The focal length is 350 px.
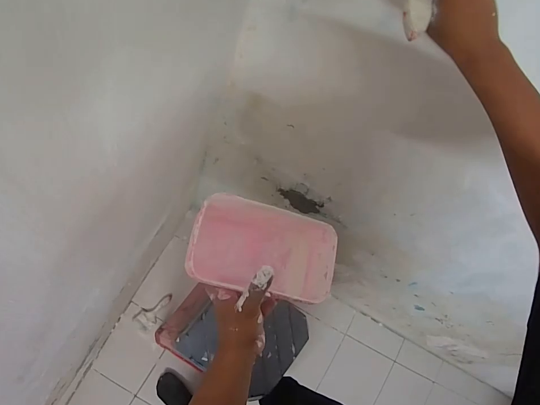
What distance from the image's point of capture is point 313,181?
80.4cm

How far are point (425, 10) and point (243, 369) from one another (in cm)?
41.2

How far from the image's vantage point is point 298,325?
34.28 inches

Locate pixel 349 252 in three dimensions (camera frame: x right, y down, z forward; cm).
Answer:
(24.0, 14.8, 102.9)

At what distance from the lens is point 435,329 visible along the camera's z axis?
1.202 meters

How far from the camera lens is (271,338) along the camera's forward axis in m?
0.832

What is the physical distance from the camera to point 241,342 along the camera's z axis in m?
0.381

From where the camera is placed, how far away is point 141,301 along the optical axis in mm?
1165

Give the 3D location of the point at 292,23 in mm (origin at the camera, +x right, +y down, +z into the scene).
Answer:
(42, -265, 475)

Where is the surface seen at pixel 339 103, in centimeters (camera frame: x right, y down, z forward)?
(12.0, -16.7, 57.2)

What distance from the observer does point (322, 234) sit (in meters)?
0.485

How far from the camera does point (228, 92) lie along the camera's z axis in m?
0.671

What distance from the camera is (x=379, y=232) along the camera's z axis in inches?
33.40
